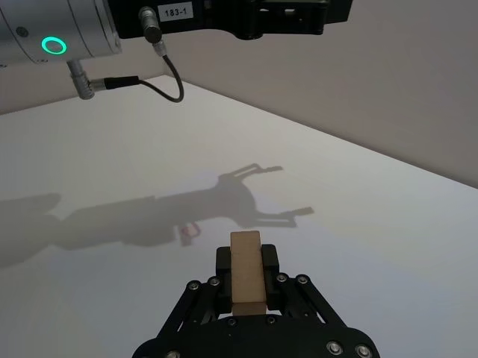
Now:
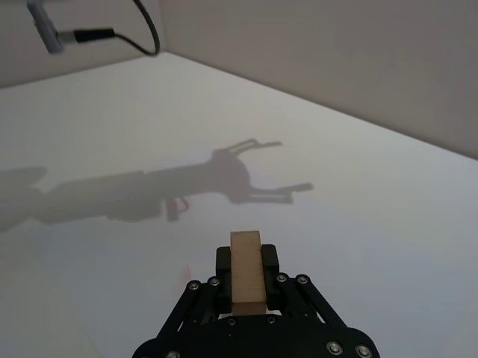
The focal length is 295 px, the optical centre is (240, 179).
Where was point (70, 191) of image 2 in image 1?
[85, 217]
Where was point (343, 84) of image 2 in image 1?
[338, 111]
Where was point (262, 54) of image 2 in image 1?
[260, 81]
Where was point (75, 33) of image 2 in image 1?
[105, 81]
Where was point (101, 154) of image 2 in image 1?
[112, 179]
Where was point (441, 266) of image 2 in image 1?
[433, 284]
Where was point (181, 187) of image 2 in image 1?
[191, 212]
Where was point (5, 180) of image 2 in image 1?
[21, 206]
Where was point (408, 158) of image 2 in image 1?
[399, 181]
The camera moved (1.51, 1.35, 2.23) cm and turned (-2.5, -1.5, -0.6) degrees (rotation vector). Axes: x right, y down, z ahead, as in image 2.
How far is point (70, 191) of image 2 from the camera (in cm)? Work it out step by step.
In image 1: (85, 217)
Lens distortion: small
With the camera's turn undone = (85, 217) rotated by (2.5, 1.5, 0.6) degrees = (95, 202)
Shift in x = 95 − 70 = 25 px
Pixels from centre = 95 − 240 = -145 px
Depth = (focal length × move right − pixels from centre × move ahead) / shift = (295 × 1.51 − (-145) × 2.23) / 25 = (445.45 − (-323.35)) / 25 = 768.8 / 25 = 30.8 cm
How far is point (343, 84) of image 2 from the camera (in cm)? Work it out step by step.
In image 1: (338, 111)
Lens distortion: small
With the camera's turn undone = (338, 111) rotated by (2.5, 1.5, 0.6) degrees = (349, 98)
Shift in y = 98 − 84 = 14 px
Pixels from centre = 98 − 179 = -81 px
Depth = (focal length × move down − pixels from centre × move ahead) / shift = (295 × 1.35 − (-81) × 2.23) / 14 = (398.25 − (-180.63)) / 14 = 578.88 / 14 = 41.3 cm
